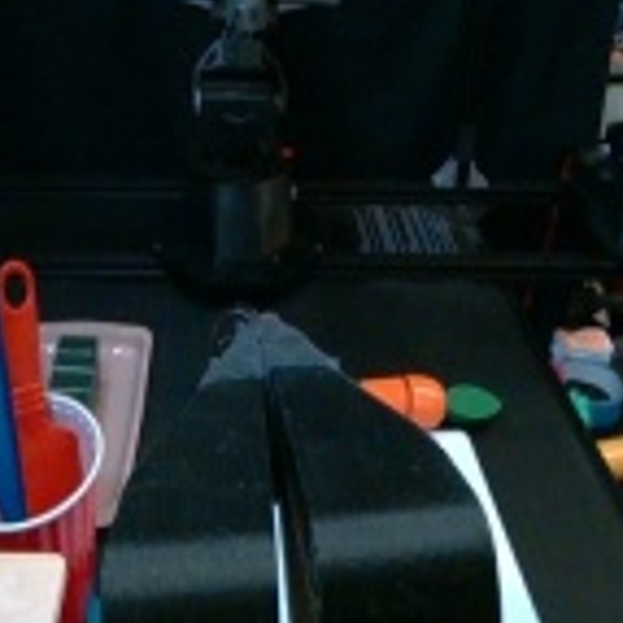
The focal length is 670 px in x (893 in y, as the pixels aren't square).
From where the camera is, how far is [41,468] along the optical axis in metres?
0.424

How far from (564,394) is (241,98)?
1.190 feet

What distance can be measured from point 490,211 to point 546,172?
97 millimetres

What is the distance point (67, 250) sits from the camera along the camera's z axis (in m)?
0.759

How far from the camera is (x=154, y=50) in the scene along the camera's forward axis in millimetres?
826

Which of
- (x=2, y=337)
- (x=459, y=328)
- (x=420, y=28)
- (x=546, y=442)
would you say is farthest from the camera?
(x=420, y=28)

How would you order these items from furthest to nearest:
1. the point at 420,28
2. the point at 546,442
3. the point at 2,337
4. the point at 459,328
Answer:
the point at 420,28 → the point at 459,328 → the point at 546,442 → the point at 2,337

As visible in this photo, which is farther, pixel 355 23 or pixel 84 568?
pixel 355 23

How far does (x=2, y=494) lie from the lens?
0.411m

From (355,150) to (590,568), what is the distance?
505 millimetres

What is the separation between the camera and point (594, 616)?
18.73 inches

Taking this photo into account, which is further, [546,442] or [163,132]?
[163,132]

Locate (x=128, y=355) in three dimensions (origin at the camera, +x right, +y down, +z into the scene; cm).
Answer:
(-17.6, 3.1, 63.5)

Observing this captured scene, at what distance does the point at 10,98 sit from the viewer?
0.831m

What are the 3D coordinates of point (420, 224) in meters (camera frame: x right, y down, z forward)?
(0.132, -0.082, 0.842)

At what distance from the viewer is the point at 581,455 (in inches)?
23.07

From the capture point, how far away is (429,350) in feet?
2.243

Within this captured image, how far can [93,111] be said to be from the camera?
0.846 m

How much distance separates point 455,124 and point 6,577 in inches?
27.83

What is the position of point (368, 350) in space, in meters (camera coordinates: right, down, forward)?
(0.054, 0.028, 0.678)

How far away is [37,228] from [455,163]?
1.779 ft

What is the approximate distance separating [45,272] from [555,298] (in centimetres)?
56.6
